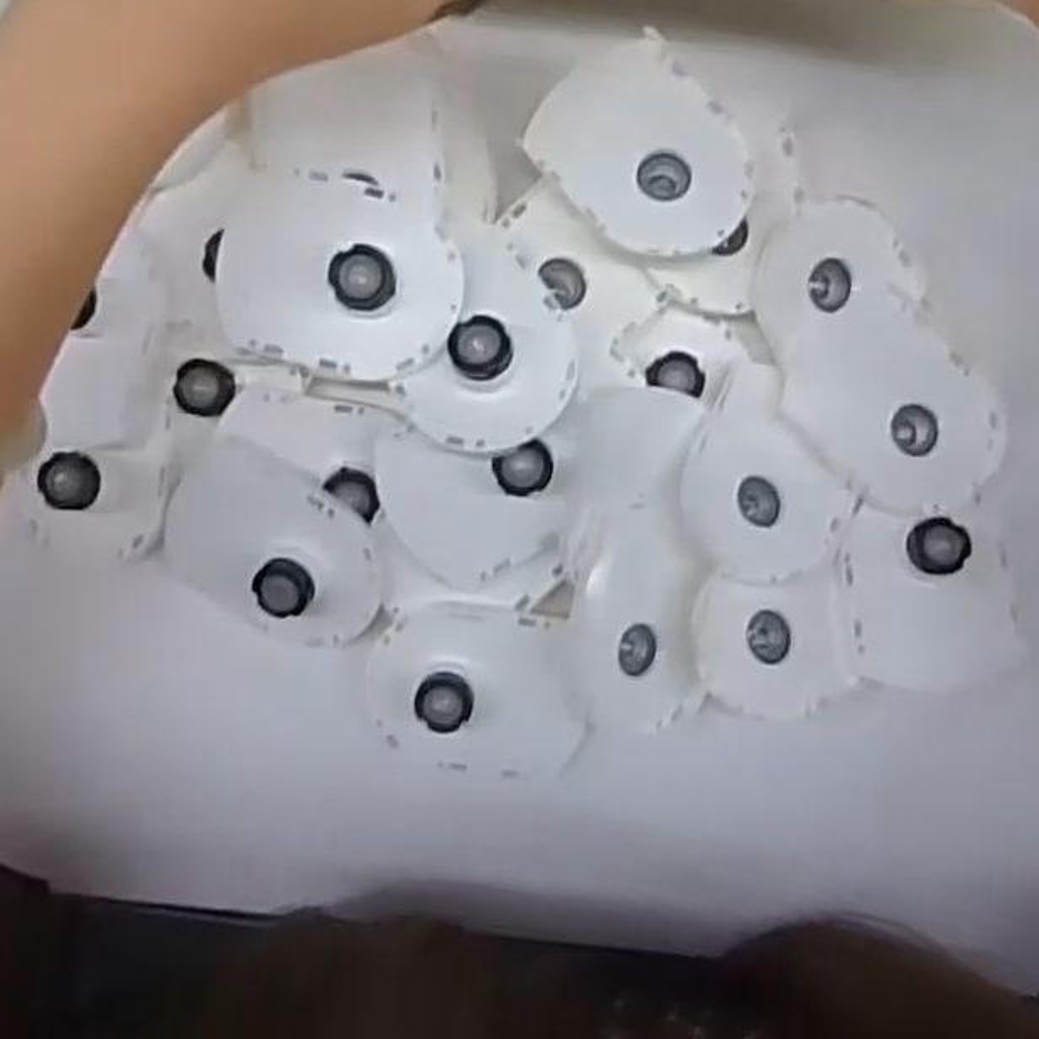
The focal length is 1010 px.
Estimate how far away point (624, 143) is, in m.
0.334
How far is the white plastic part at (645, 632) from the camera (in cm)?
33.9
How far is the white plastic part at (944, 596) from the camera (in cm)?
34.3
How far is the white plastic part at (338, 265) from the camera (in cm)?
31.6
